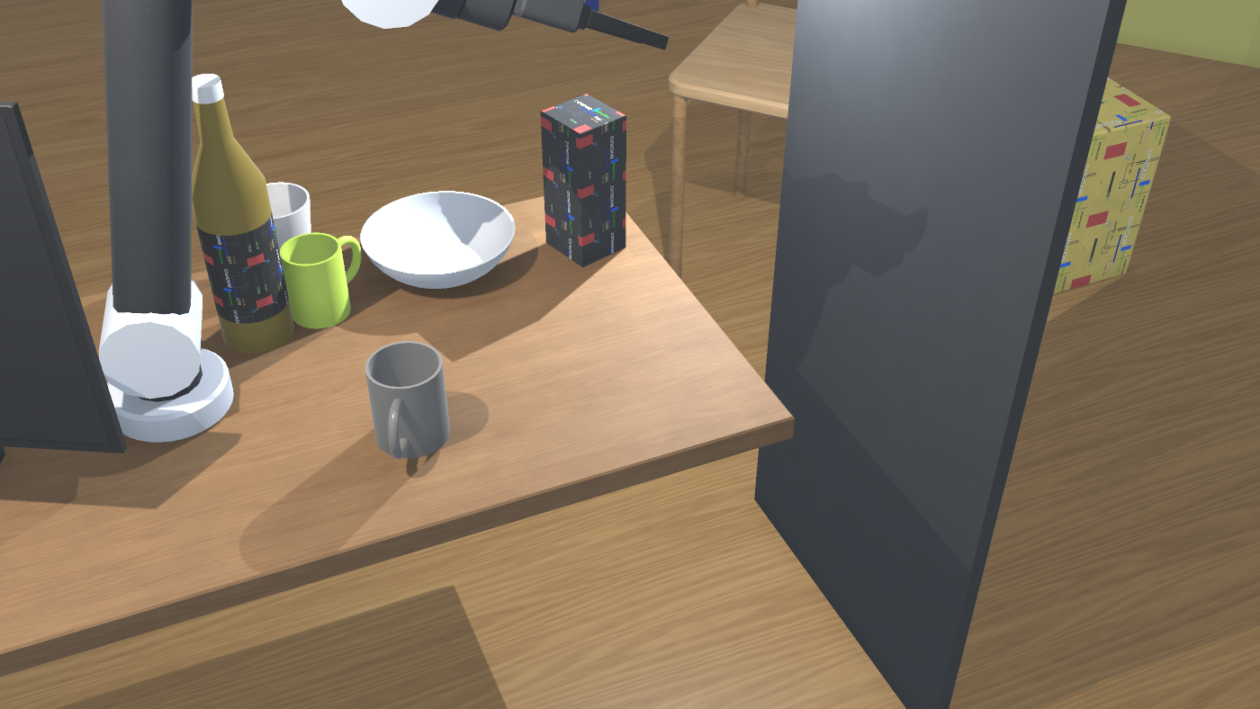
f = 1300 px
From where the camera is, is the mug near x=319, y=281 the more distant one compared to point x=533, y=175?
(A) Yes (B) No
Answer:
(B)
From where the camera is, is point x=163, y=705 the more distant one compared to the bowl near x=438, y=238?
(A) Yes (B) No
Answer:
(A)
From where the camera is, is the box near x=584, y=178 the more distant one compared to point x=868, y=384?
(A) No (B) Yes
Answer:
(A)
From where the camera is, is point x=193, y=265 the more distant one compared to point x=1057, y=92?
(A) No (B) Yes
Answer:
(B)
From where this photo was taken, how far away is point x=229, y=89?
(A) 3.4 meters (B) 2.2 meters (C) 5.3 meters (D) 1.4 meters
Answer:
(A)
